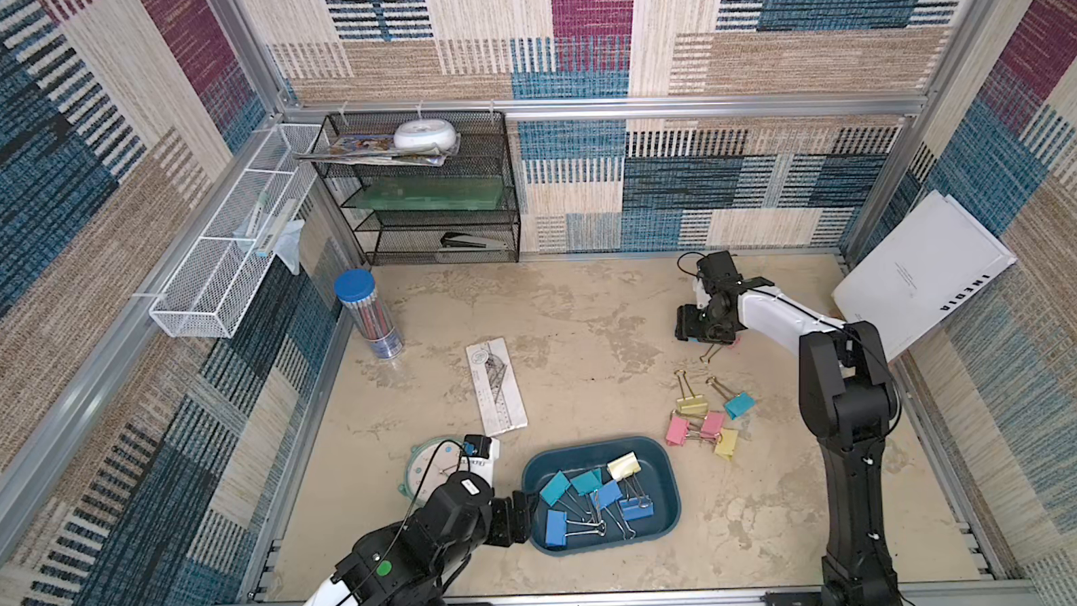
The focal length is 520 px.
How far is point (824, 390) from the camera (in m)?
0.596
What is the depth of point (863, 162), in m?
1.085
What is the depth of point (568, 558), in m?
0.814
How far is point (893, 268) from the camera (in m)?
0.935
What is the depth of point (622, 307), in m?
1.137
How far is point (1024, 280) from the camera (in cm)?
78.2
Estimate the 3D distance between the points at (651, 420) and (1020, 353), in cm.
58.8
